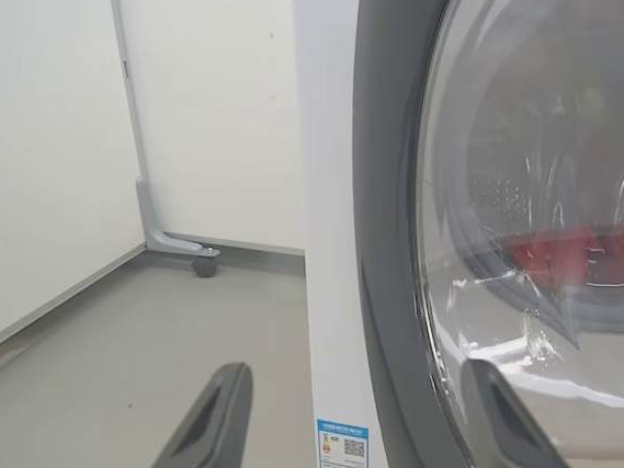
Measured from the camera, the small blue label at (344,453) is 0.588 metres away.
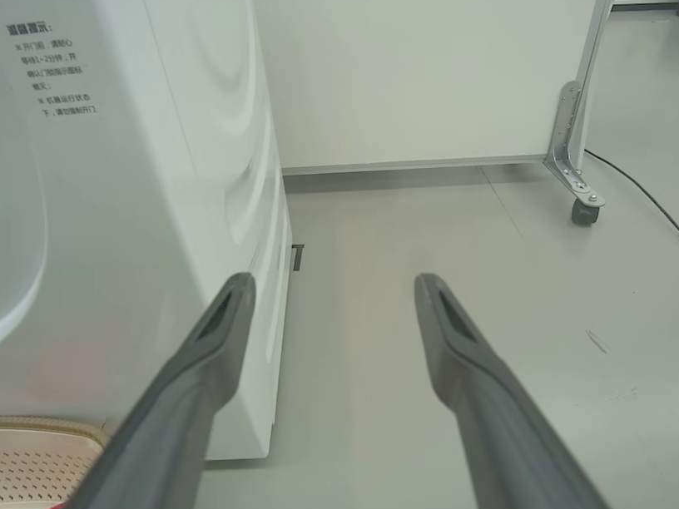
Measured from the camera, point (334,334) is 0.596 metres away.
